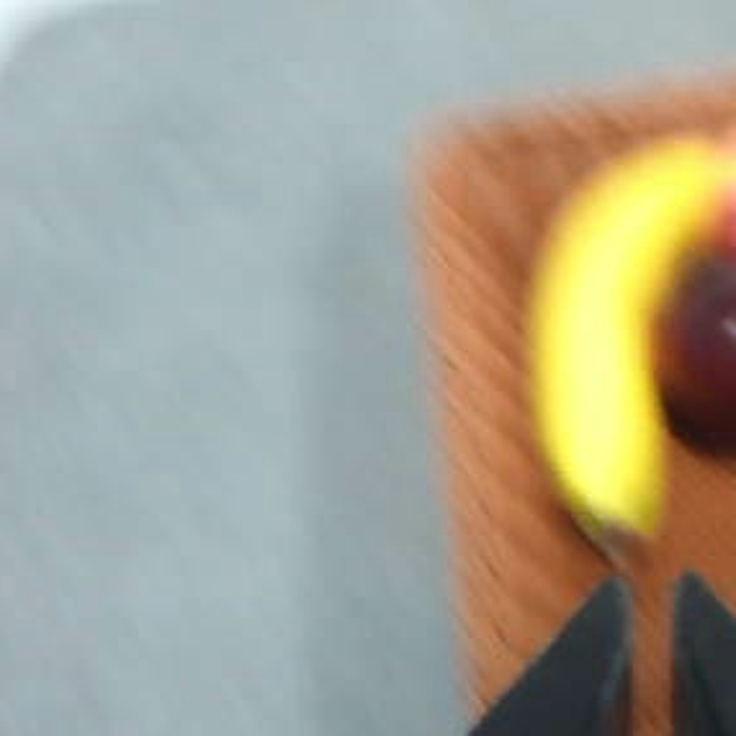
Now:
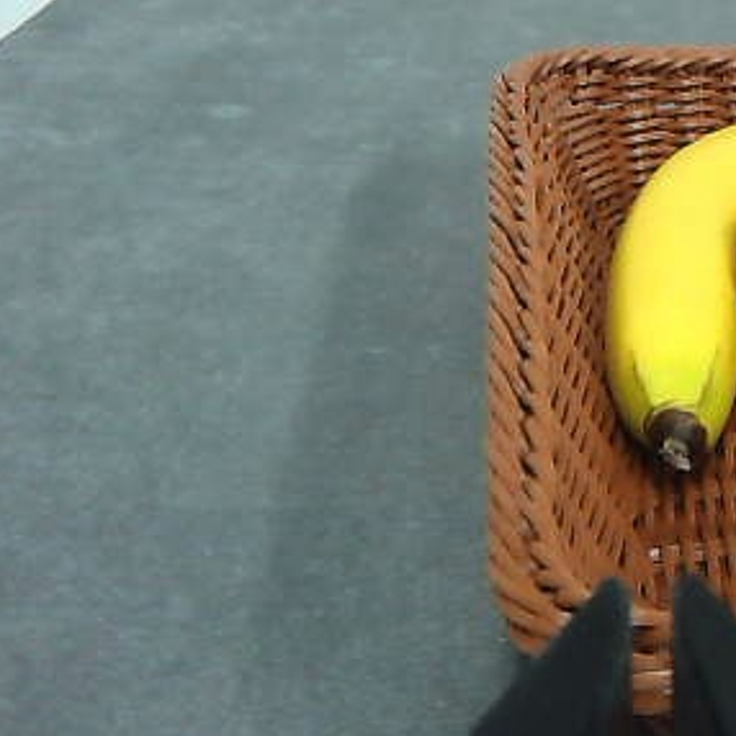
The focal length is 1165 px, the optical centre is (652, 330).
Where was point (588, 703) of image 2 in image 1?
on the gripper
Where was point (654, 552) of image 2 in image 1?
hidden
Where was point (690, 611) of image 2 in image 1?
on the gripper
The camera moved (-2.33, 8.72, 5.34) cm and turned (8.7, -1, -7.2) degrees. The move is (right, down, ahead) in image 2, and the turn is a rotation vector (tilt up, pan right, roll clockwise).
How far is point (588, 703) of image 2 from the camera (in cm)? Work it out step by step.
Match in image 1: it moves with the camera, so can't triangulate
Estimated depth ~ 9.3 cm
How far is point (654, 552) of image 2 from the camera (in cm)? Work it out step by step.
Match in image 1: hidden, so can't triangulate
Estimated depth ~ 29.0 cm
